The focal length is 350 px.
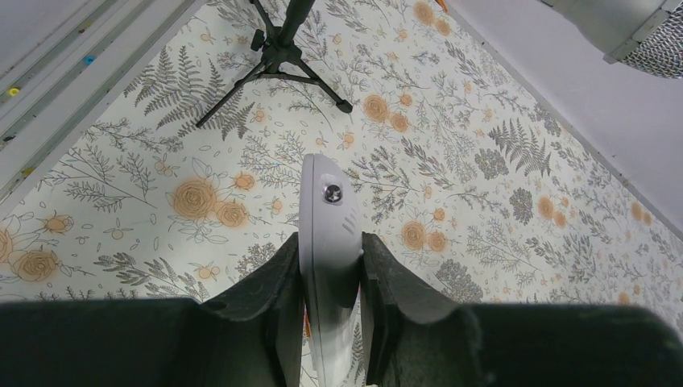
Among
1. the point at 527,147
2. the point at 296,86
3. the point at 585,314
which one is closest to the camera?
the point at 585,314

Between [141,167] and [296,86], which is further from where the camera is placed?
[296,86]

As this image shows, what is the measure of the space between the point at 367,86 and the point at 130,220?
1.091 feet

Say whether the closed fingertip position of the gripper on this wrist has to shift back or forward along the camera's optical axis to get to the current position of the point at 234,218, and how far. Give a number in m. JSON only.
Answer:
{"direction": "forward", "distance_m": 0.229}

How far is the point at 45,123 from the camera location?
32.7 centimetres

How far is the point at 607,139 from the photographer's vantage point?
0.682 m

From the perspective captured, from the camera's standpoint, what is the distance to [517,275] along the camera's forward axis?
54.4 centimetres

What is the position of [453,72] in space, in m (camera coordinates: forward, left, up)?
(0.558, -0.178, 0.202)

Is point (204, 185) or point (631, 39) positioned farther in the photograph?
point (204, 185)

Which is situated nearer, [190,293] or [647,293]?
[190,293]

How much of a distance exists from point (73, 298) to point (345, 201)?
1.084ft

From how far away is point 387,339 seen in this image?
3.10 inches

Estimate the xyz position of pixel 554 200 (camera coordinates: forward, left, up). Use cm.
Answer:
(61.4, -37.8, -0.6)

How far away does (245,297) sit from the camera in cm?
8.0

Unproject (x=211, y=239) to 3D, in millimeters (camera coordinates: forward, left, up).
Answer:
(365, 139, -45)

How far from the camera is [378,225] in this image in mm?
453

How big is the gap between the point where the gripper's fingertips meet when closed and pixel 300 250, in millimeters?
43

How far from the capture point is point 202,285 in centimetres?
35.4

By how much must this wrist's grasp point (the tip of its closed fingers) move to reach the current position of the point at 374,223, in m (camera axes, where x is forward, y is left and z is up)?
(0.301, -0.043, -0.016)

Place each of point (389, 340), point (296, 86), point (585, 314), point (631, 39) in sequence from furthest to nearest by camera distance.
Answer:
1. point (296, 86)
2. point (631, 39)
3. point (389, 340)
4. point (585, 314)

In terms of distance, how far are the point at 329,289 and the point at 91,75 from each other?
0.379 meters

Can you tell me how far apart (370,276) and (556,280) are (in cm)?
61.1

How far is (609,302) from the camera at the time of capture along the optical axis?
0.633 metres

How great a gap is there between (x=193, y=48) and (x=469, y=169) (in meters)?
0.415

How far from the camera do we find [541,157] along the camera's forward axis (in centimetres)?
61.8

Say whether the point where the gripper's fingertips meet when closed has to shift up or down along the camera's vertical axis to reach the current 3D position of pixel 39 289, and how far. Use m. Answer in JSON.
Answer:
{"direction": "down", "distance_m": 0.061}

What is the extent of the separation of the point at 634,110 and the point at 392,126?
0.464m
